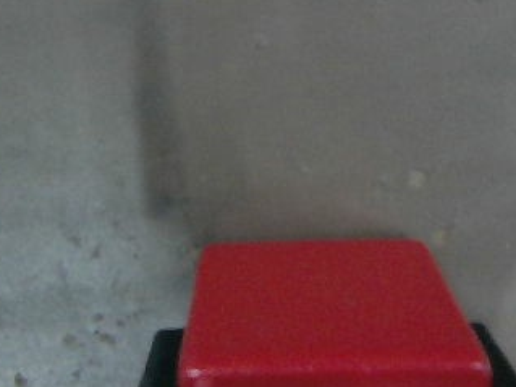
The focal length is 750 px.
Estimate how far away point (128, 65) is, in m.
0.153
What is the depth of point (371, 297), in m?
0.139
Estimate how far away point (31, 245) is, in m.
0.161
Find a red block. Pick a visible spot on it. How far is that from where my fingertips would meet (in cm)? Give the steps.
Where the fingertips would meet: pixel (319, 366), depth ≈ 16.0 cm
Red block: pixel (334, 366), depth ≈ 11.9 cm
Ahead = object depth - fingertip depth = 11.9 - 16.0 = -4.1 cm
Right of the fingertips ≈ -0.1 cm
Down from the fingertips ≈ -1.5 cm
Straight-line distance = √(ahead² + right² + down²) = √((-4.1)² + (-0.1)² + (-1.5)²) = 4.4 cm
